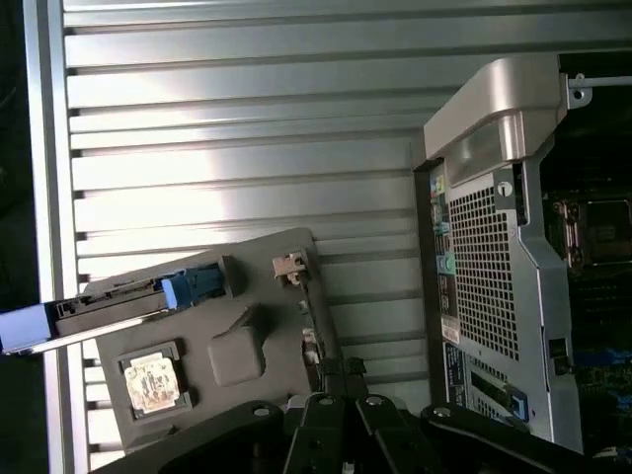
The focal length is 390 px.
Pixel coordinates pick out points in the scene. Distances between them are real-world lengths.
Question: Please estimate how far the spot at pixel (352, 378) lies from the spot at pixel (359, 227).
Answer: 0.256 m.

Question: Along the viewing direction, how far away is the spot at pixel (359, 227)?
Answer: 0.379 m.

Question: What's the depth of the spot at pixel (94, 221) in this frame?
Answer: 0.368 m.

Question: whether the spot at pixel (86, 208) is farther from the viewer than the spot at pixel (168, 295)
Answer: Yep.

